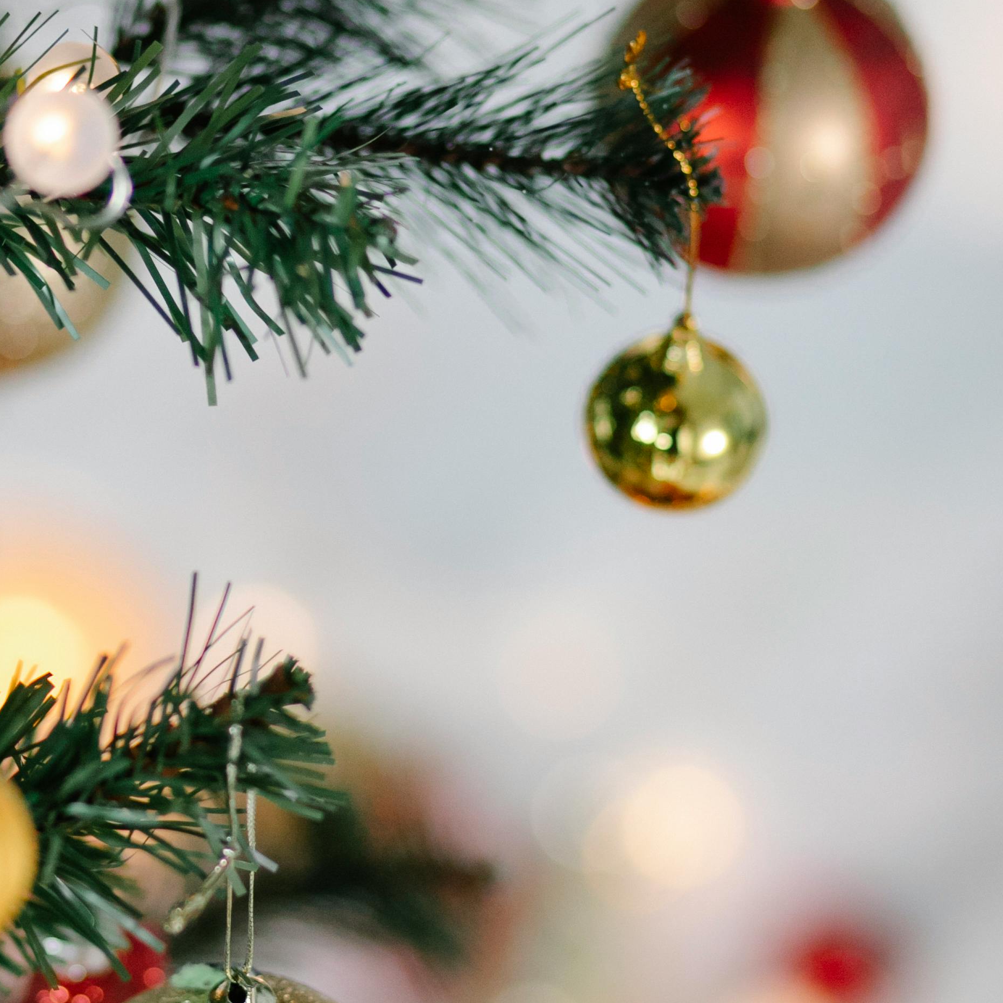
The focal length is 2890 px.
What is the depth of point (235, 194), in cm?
41.0
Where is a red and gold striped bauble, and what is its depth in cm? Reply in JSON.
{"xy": [791, 91], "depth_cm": 52.9}
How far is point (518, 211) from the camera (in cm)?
44.2
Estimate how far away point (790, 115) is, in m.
0.526
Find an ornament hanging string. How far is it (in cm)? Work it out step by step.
Pixel: (669, 148)
Edge pixels: (636, 29), (691, 313)
Span in pixels = √((691 - 636)² + (313 - 29)²) = 289 px
Physical span ≈ 4.3 cm
Depth = focal length × physical span / span in pixels = 2890 × 4.3 / 289 = 43.0 cm
